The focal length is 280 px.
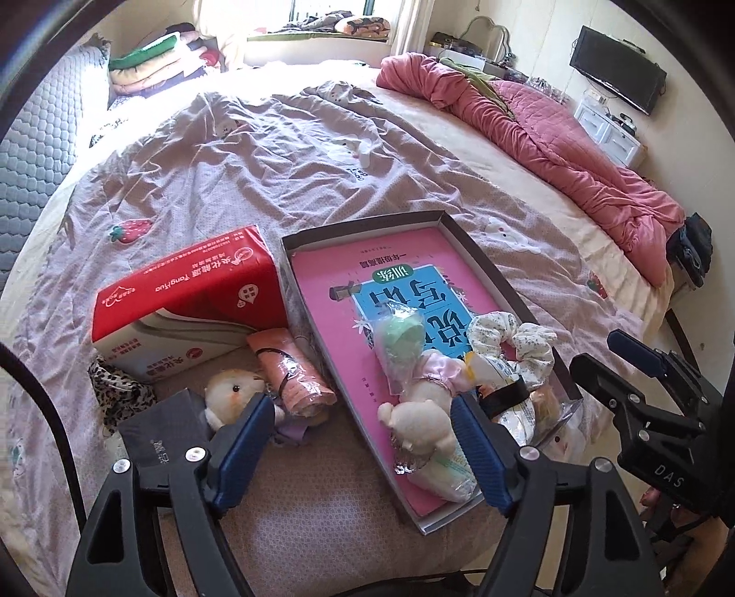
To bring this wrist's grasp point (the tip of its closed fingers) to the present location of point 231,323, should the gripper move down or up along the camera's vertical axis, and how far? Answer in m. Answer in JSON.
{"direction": "up", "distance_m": 0.033}

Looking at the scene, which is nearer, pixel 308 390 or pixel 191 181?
pixel 308 390

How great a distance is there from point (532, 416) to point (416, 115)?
33.78 inches

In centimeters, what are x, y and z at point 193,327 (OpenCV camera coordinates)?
(-13.9, 0.5, 19.9)

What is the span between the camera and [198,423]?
0.512ft

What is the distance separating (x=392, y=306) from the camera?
0.954ft

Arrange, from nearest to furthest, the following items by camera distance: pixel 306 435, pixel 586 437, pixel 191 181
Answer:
pixel 306 435, pixel 586 437, pixel 191 181

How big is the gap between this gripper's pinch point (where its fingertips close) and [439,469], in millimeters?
109

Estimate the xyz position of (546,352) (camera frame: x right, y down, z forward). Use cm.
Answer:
(16.9, 2.8, 22.2)

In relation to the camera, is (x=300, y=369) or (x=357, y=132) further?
(x=357, y=132)

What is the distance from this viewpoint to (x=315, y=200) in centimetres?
37.3

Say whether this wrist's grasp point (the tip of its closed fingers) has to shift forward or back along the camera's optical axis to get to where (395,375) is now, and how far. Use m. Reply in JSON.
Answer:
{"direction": "forward", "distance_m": 0.073}

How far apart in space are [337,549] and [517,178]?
2.564 ft

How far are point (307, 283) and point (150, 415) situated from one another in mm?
196

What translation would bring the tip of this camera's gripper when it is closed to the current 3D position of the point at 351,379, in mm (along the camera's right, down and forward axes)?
(-11, 16, 113)

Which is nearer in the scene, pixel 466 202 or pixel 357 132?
pixel 466 202

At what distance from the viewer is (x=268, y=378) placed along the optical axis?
0.216m

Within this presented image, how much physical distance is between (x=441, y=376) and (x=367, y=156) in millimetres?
420

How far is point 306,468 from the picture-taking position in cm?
20.7

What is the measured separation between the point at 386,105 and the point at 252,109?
0.422 metres

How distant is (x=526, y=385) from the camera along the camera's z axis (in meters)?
0.224

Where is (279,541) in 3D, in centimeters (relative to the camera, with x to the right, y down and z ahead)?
(-6.9, 17.8, 17.0)

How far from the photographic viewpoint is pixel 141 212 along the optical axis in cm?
33.1

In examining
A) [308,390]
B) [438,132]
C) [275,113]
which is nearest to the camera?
[308,390]

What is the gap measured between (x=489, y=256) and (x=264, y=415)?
368mm

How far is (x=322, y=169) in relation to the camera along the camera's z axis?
16.65 inches

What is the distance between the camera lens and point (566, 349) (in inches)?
11.70
